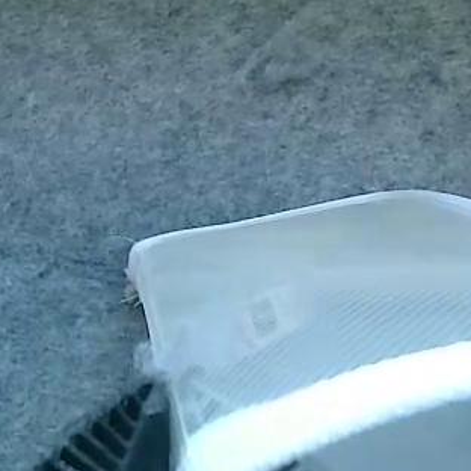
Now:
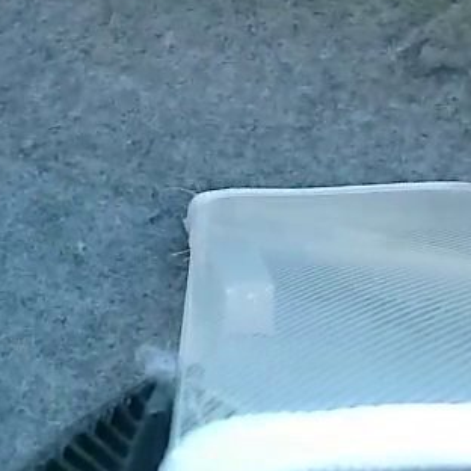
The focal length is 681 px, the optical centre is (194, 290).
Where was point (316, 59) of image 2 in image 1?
[172, 94]
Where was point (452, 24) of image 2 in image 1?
[288, 40]
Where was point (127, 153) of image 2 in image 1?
[8, 215]
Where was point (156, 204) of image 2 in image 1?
[42, 259]
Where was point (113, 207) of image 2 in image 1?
[3, 270]
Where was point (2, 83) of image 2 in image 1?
out of view
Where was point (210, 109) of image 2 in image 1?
[81, 159]
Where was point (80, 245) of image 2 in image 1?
out of view
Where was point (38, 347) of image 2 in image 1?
out of view
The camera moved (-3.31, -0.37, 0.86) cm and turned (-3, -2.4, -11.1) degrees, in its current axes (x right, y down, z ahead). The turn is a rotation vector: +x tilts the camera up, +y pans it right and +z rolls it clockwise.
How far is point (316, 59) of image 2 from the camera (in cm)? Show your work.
Match in image 1: (172, 94)
Lens distortion: small
With the camera's turn undone = (172, 94) rotated by (3, 2.4, 11.1) degrees = (243, 57)
Shift in x = 243 - 316 = -73 px
Pixels from centre = 243 - 194 = 49 px
Depth = (focal length · move right - pixels from centre · move ahead) / shift = (681 · (-3.31) - 49 · 0.86) / (-73) = (-2254.11 - 42.14) / (-73) = -2296.25 / (-73) = 31.5 cm
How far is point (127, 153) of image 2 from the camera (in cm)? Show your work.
Match in image 1: (8, 215)
Lens distortion: small
With the camera's turn undone = (8, 215) rotated by (3, 2.4, 11.1) degrees = (58, 148)
Shift in x = 58 - 127 = -69 px
Pixels from centre = 58 - 194 = -136 px
Depth = (focal length · move right - pixels from centre · move ahead) / shift = (681 · (-3.31) - (-136) · 0.86) / (-69) = (-2254.11 - (-116.96)) / (-69) = -2137.15 / (-69) = 31.0 cm
